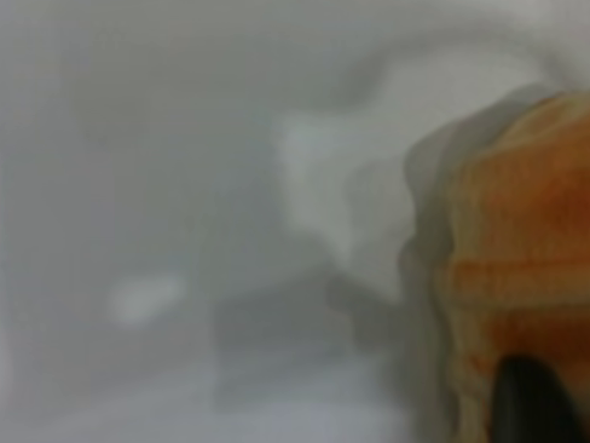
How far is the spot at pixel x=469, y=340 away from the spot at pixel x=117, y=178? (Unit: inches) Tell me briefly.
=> About 2.6 inches apart.
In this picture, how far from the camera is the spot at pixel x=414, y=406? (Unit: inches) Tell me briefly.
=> Maybe 5.8 inches.
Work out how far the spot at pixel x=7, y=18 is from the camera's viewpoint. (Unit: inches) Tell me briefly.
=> I'd estimate 4.7 inches.
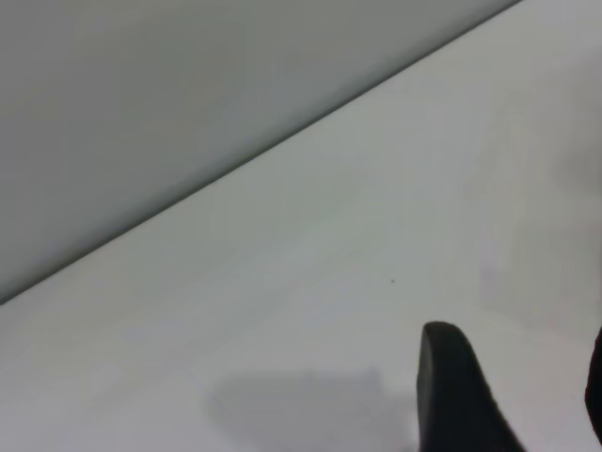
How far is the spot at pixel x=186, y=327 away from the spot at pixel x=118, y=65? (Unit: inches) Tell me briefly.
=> About 6.4 inches apart.
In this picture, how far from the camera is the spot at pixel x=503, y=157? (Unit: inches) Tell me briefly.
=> Maybe 15.6 inches.
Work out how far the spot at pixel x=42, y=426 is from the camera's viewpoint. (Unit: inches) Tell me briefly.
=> I'd estimate 13.8 inches.
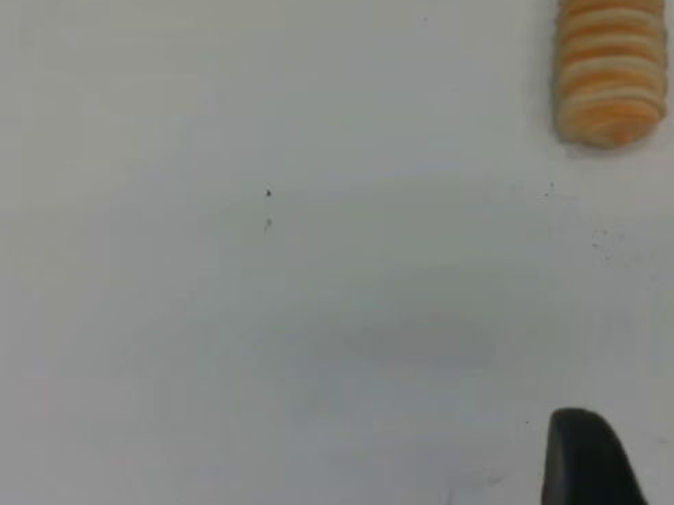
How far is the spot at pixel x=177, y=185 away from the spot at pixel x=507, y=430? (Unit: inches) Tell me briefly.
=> About 9.6 inches apart.
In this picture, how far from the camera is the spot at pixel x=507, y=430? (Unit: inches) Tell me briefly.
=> Maybe 16.5 inches.
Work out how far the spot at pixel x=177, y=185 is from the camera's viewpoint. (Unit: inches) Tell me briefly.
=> I'd estimate 20.3 inches.
